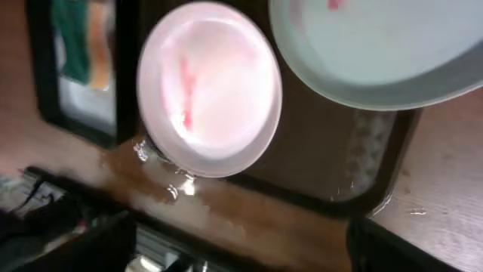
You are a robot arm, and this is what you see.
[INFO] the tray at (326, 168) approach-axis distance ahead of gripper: 5.7 inches.
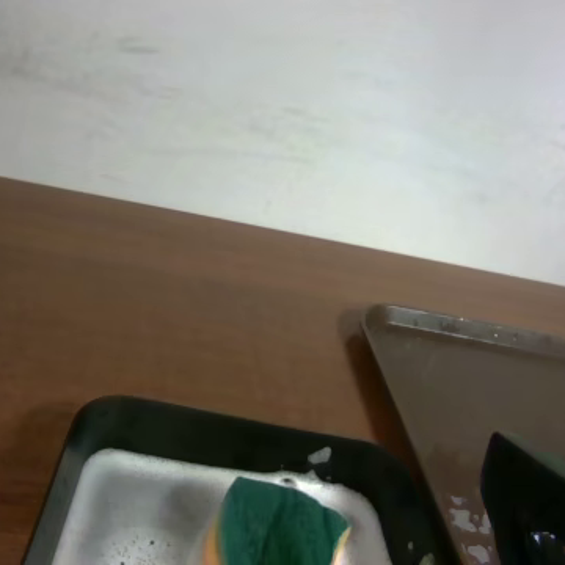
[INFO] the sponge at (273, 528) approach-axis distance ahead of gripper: 3.7 inches.
